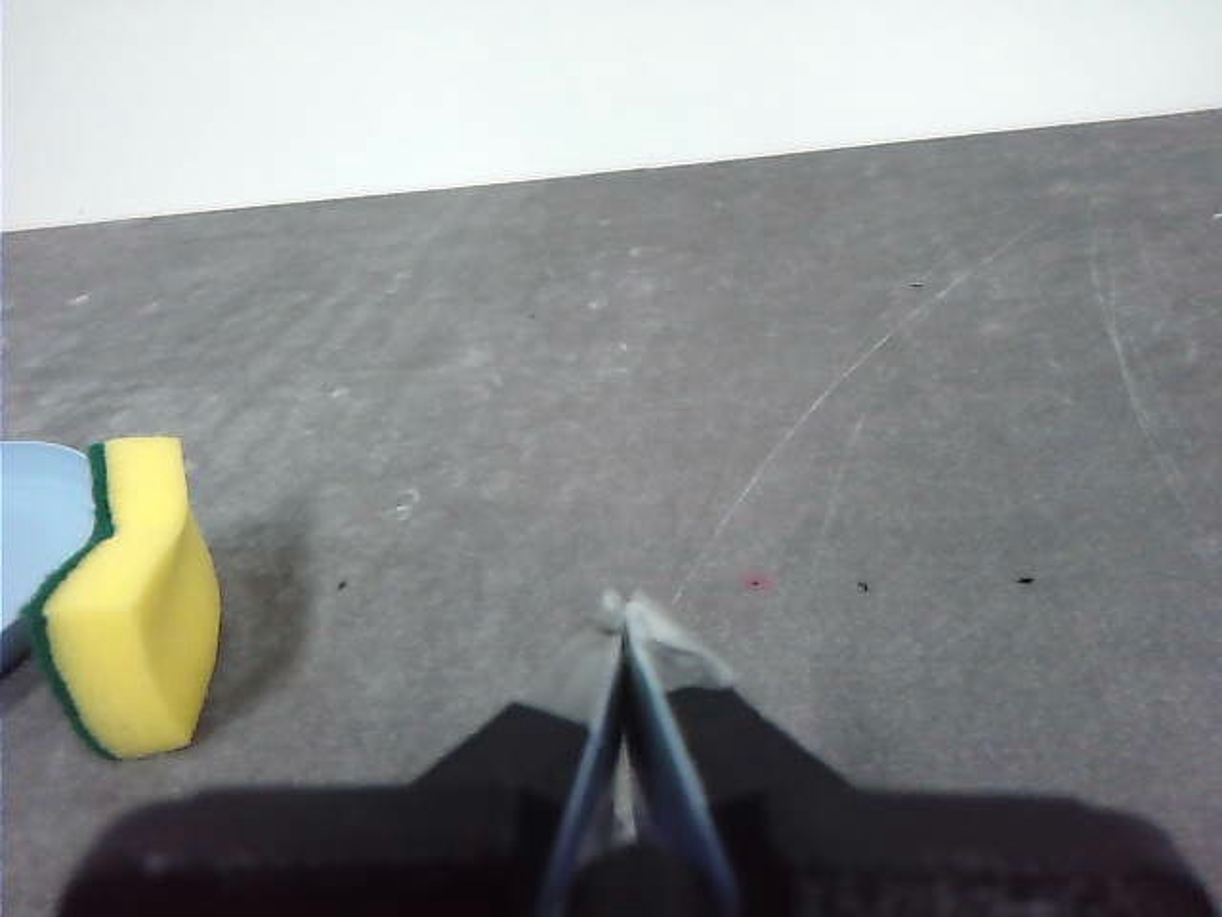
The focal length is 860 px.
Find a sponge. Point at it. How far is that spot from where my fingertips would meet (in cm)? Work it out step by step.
Where the fingertips would meet: at (625, 622), depth ≈ 13.4 cm
Sponge: at (125, 621), depth ≈ 24.5 cm
Ahead = object depth - fingertip depth = 24.5 - 13.4 = 11.1 cm
Right of the fingertips ≈ -14.2 cm
Down from the fingertips ≈ 2.1 cm
Distance = sqrt(ahead^2 + right^2 + down^2) = sqrt(11.1^2 + (-14.2)^2 + 2.1^2) = 18.1 cm
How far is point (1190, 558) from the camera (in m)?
0.288
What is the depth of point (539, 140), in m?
0.751
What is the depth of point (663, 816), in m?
0.095
